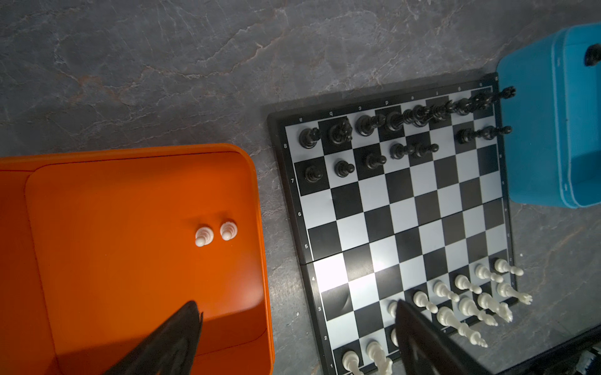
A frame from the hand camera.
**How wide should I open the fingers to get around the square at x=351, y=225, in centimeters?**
Close to 3.2 centimeters.

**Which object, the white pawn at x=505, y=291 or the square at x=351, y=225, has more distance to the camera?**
I think the white pawn.

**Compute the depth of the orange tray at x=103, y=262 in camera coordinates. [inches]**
Roughly 7.2 inches.

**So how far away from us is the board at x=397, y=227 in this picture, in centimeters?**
23.1 centimeters or so.

